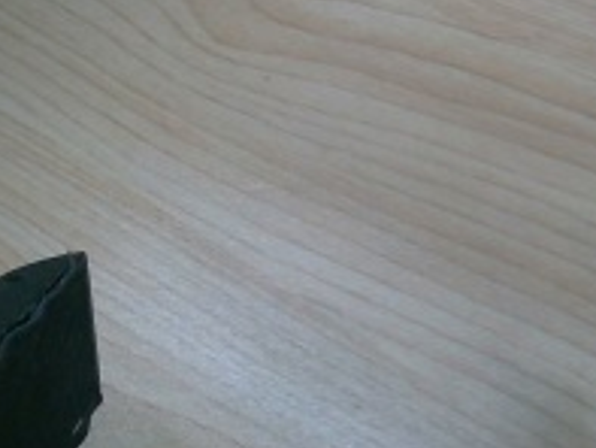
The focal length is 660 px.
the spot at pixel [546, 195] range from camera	14.7 cm
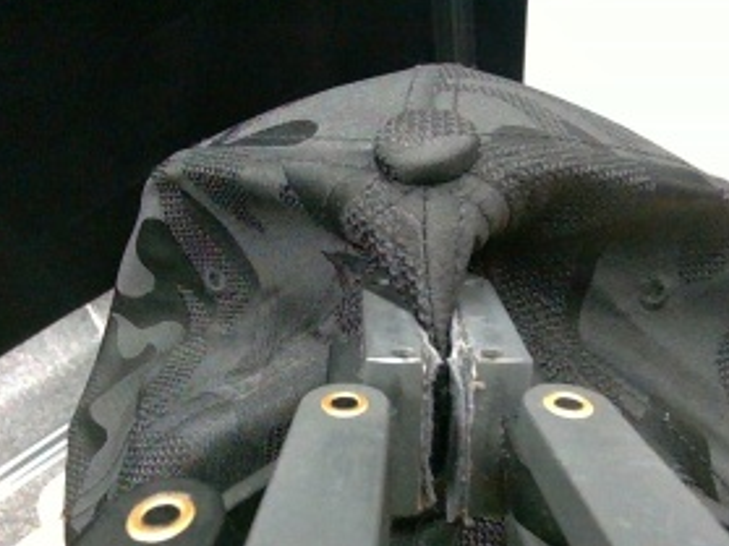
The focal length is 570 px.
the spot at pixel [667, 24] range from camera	128.8 cm
